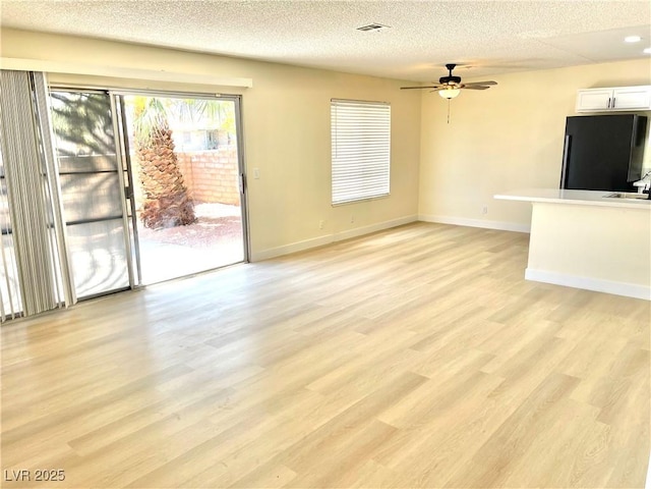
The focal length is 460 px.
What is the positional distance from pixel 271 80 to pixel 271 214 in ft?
5.64

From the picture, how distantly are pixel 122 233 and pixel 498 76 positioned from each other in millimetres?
6204

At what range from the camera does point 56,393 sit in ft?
9.43

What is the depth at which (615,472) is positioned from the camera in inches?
84.0

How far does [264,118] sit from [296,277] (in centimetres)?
213

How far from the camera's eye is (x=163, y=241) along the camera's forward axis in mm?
5172

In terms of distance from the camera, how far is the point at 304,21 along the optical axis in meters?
3.71

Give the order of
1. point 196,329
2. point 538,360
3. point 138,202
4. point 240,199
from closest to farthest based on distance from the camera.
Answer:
point 538,360, point 196,329, point 138,202, point 240,199

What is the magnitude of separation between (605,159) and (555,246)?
2006 mm

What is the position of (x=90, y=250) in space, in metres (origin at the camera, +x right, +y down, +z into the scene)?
(-2.34, 0.06, 4.54)

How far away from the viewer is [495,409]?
2643 millimetres

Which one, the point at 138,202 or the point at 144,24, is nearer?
the point at 144,24

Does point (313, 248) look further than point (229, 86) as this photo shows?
Yes

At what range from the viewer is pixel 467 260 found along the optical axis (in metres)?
5.95

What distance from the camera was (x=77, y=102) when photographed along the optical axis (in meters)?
4.26

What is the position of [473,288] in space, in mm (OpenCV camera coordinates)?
(1553, 464, 4793)

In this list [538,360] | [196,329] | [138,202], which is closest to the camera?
[538,360]

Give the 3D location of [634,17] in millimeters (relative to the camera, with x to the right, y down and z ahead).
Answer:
(2538, -1861, 3754)

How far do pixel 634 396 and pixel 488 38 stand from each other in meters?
3.43

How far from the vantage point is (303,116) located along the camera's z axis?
6371 mm

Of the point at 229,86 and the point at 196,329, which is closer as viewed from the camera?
the point at 196,329

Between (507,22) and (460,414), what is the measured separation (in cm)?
322

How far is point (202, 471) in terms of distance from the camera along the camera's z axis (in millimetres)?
2168
